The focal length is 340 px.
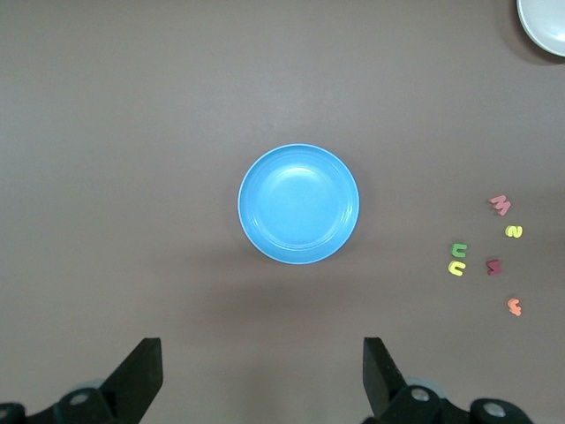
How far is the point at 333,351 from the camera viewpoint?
0.62 m

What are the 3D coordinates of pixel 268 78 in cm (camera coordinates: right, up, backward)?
(-2.7, 22.3, -55.4)

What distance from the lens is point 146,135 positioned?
0.56 meters

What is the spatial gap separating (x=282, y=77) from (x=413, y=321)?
48.3 cm

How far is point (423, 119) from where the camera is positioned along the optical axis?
0.56m

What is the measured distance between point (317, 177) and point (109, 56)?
1.280 feet

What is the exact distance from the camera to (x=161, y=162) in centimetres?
57.2

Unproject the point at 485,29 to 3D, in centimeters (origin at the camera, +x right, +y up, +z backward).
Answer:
(32.3, 29.9, -54.5)

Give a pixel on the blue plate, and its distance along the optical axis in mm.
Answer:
[298,204], 578 mm

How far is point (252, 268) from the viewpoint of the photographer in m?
0.60

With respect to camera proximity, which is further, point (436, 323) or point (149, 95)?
point (436, 323)

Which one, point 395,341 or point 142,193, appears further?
point 395,341

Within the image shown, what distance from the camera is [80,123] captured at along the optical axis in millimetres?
562

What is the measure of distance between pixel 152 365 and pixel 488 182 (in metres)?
0.61

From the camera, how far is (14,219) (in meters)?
0.58

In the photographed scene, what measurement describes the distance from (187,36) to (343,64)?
25.5cm

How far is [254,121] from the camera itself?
563 mm
